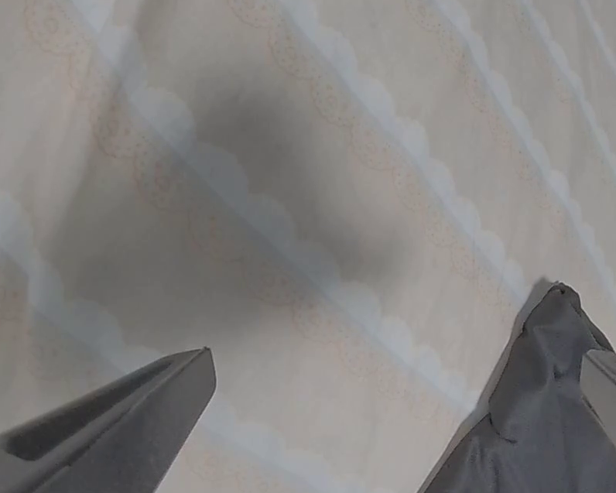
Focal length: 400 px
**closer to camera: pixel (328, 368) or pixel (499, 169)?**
pixel (328, 368)

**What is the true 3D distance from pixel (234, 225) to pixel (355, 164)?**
6.1 cm

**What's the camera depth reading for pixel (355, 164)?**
18.0 cm

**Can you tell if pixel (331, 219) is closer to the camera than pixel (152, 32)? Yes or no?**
no

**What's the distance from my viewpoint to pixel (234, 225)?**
16.3 cm

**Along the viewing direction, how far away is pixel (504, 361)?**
23.8 cm

